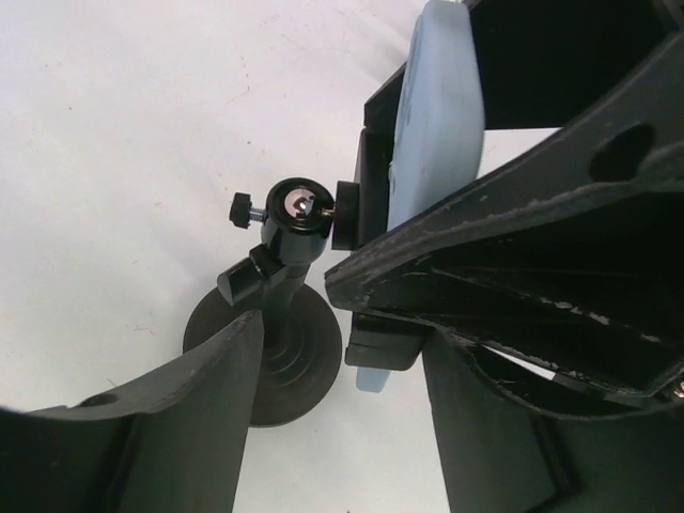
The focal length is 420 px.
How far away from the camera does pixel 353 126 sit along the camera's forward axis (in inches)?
17.05

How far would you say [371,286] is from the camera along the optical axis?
11.2 cm

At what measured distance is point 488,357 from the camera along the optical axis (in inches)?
3.77

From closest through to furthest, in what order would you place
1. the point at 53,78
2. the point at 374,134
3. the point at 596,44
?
the point at 596,44 → the point at 374,134 → the point at 53,78

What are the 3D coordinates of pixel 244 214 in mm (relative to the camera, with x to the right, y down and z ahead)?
(-42, -19, 172)

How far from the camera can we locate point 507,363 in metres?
0.092

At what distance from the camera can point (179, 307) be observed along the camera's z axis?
0.311 meters

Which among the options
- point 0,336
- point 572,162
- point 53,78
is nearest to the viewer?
point 572,162

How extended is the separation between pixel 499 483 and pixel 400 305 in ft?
0.172

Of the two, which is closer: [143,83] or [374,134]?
[374,134]

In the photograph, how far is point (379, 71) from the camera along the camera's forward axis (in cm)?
48.3

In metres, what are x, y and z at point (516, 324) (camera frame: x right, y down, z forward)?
(0.045, 0.017, 0.109)

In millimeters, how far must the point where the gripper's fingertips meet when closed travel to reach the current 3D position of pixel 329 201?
47

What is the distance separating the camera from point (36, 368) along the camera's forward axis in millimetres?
273

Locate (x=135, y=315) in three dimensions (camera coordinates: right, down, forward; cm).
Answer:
(-15.3, 4.1, 30.2)

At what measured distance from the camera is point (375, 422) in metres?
0.302

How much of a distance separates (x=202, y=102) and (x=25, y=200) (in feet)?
0.576

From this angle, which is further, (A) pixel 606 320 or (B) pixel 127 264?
(B) pixel 127 264

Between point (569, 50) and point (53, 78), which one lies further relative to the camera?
point (53, 78)

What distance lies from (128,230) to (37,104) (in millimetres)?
157

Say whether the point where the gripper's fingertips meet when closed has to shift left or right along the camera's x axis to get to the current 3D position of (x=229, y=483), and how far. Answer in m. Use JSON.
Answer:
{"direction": "left", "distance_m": 0.027}

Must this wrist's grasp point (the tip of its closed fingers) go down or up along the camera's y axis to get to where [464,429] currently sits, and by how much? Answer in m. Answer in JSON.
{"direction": "down", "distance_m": 0.020}

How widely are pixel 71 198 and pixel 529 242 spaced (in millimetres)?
359

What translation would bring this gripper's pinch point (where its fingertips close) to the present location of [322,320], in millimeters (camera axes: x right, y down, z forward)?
(-16, 28, 171)

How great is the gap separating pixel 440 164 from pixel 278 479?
0.831 ft

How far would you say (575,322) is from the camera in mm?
103

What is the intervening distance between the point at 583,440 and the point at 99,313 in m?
0.322
